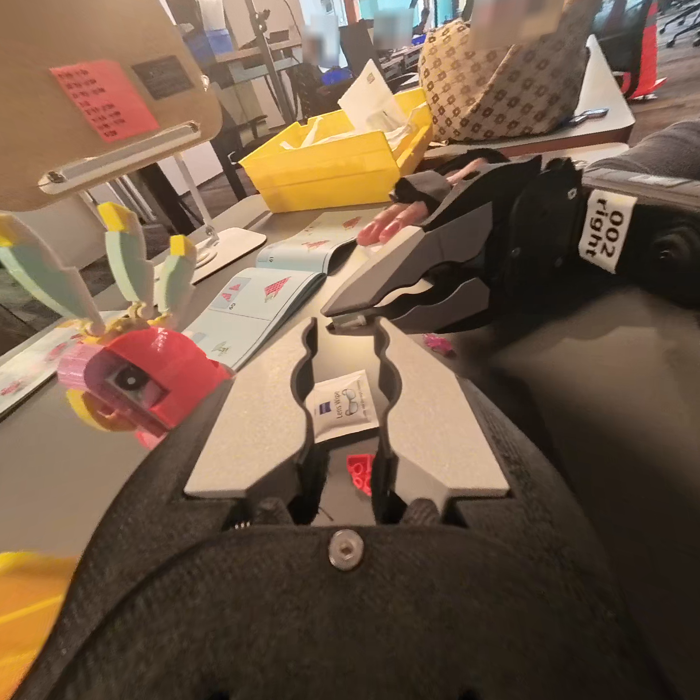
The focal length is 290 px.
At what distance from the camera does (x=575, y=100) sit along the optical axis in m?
0.484

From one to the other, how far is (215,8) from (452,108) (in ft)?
6.764

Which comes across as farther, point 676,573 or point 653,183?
point 653,183

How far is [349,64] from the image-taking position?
5.982ft

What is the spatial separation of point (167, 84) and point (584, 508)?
0.642 meters

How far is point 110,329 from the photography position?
0.339 feet

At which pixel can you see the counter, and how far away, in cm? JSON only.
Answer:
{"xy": [57, 473], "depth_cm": 23.7}

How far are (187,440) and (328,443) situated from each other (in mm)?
133

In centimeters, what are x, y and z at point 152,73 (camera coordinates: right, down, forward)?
(-27.0, -37.8, 40.2)

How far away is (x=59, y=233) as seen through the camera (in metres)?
3.015

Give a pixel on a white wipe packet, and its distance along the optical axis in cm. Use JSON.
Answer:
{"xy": [341, 405], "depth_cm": 21.4}

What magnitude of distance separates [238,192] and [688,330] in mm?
2741

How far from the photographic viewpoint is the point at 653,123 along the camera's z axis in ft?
6.817

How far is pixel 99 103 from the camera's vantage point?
36.6 centimetres

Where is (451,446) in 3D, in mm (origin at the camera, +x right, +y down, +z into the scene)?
(25, 24, 73)

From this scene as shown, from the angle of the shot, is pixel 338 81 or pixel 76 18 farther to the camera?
pixel 338 81

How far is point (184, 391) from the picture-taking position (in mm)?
117

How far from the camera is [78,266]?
10.415ft
